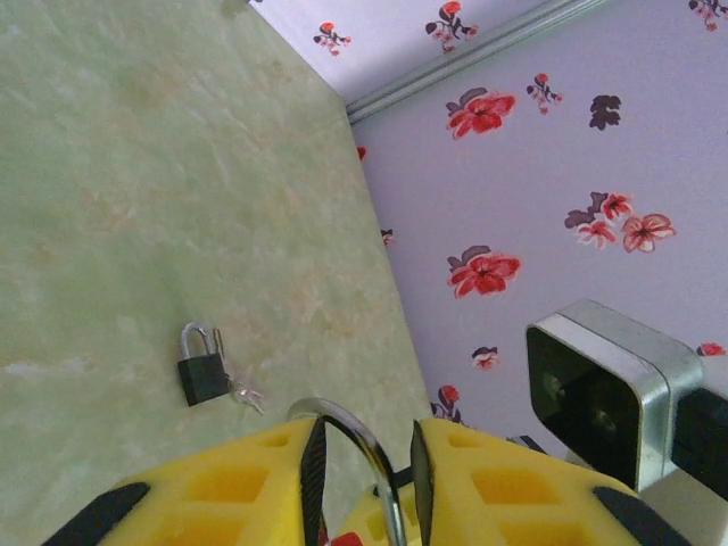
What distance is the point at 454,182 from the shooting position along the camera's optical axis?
0.772m

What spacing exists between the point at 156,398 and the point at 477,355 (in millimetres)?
566

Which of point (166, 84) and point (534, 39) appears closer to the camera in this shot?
point (166, 84)

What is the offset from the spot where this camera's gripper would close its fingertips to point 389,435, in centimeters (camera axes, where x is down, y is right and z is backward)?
(16.0, 2.9, -42.7)

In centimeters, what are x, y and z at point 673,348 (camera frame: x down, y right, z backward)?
(1.9, 7.9, -11.3)

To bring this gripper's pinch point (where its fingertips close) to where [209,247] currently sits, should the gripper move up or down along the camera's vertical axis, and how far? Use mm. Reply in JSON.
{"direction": "up", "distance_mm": 49}

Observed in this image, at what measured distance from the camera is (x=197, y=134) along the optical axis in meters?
0.375

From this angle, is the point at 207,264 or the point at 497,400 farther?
the point at 497,400

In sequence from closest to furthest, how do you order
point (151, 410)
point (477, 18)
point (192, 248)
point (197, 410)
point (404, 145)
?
point (151, 410) → point (197, 410) → point (192, 248) → point (477, 18) → point (404, 145)

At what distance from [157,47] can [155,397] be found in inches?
11.21

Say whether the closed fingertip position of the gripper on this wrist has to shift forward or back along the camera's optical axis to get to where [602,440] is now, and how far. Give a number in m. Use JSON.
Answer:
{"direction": "forward", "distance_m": 0.030}

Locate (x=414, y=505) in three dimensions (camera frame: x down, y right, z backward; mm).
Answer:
(79, 17, -150)

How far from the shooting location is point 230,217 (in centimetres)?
37.8

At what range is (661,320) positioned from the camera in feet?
2.088

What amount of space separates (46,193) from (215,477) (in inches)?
9.14

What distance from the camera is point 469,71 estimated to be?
0.778m

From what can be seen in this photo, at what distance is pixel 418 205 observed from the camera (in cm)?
79.3

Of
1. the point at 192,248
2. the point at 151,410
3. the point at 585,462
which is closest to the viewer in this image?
the point at 585,462

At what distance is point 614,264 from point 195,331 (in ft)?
2.013

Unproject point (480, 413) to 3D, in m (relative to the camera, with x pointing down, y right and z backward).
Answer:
(0.226, 0.187, -0.716)

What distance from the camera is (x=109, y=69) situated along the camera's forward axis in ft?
1.008

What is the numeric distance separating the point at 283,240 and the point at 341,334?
0.126 meters

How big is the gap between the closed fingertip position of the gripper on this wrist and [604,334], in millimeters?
73

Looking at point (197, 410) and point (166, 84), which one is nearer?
point (197, 410)

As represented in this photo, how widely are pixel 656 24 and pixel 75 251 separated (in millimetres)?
824

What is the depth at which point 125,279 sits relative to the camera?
0.862 ft

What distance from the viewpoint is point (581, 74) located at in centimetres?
70.6
